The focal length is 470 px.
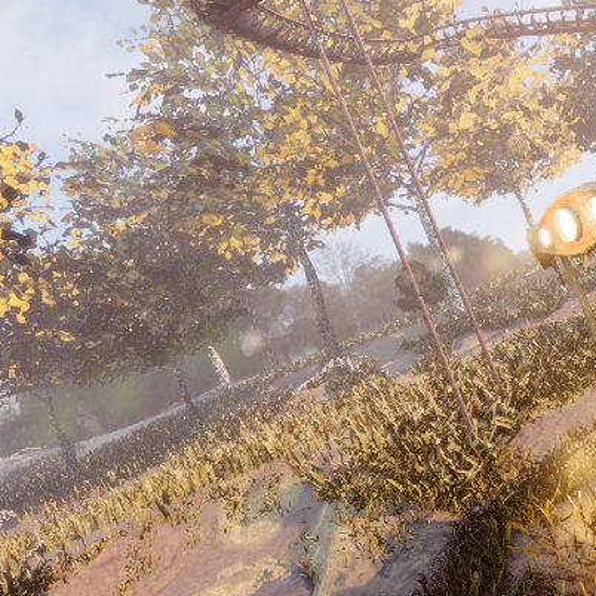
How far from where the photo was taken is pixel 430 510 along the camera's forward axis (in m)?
10.9

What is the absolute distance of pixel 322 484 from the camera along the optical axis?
14.9 m

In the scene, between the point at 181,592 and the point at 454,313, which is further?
the point at 454,313

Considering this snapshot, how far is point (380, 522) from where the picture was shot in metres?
11.0

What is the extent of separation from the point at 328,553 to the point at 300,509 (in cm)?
416

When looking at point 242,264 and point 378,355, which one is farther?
point 242,264

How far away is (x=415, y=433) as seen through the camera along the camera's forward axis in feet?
45.7

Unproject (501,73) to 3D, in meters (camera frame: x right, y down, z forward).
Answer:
(18.79, -20.63, 41.04)

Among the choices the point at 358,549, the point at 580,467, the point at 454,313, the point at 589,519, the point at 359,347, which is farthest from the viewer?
the point at 359,347

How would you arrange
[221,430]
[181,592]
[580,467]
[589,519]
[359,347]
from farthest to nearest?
[359,347], [221,430], [181,592], [580,467], [589,519]

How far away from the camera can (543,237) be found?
530cm

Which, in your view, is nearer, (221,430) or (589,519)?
(589,519)

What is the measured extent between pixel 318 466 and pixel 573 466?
871 cm

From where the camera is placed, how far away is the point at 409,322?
50.9m

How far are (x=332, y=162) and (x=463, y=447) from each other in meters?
30.5

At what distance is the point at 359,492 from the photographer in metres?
11.7

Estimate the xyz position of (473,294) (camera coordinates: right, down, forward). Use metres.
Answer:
(17.99, -0.34, 46.15)

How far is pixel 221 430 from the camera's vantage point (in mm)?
37126

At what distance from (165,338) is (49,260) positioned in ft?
53.8

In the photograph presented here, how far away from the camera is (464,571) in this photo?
751cm

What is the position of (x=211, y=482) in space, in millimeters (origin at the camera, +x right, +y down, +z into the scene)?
(-3380, 7548, 20226)

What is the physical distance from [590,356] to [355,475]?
26.3 feet

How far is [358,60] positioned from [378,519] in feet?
97.2
